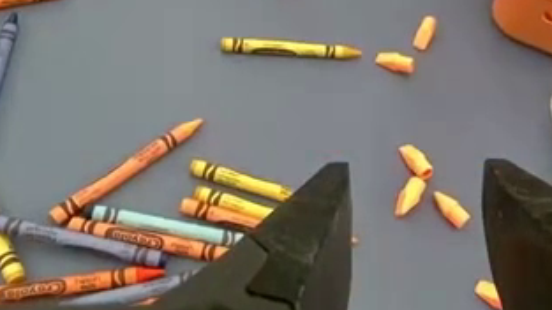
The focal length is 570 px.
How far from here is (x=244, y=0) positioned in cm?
39.7

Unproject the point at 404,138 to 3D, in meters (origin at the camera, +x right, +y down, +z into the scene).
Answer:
(0.081, -0.011, 0.357)

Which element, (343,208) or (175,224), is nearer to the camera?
(343,208)

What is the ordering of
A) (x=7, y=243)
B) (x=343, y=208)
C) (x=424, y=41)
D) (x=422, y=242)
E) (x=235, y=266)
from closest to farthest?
(x=235, y=266) < (x=343, y=208) < (x=7, y=243) < (x=422, y=242) < (x=424, y=41)

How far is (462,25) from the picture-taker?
408mm

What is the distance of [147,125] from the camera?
343mm

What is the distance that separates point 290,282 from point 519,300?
4.1 cm

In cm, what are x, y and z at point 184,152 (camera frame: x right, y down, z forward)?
(-5.0, -0.2, 33.8)

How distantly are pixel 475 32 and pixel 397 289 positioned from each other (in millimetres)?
205

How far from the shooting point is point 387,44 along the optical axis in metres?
0.391

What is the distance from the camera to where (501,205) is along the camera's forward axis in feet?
0.293

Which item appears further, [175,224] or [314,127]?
[314,127]

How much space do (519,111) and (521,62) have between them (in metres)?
0.045

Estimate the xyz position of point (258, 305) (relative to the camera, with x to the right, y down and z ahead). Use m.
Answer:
(-0.001, 0.015, 0.060)

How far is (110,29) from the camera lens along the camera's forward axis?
37.3 centimetres

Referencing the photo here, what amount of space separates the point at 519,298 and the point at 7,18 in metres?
0.356

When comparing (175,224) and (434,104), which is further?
(434,104)

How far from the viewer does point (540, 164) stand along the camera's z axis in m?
0.357

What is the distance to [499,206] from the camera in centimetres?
9.1

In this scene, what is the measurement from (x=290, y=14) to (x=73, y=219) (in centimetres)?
18.9

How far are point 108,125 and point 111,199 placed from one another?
0.045m

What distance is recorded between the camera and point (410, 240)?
325 millimetres

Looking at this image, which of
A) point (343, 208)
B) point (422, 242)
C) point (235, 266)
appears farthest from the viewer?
point (422, 242)
